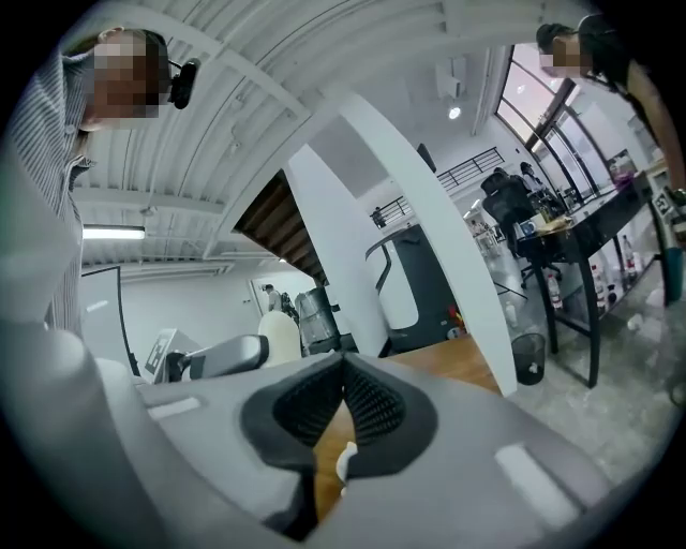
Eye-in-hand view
The range from the camera to pixel column 361, row 269 is 6.4 feet.
Looking at pixel column 334, row 328 and pixel column 398, row 196, what sits nearer the lens is pixel column 334, row 328.
As far as I can tell, pixel column 263, row 227 is 8.2 feet from the camera.
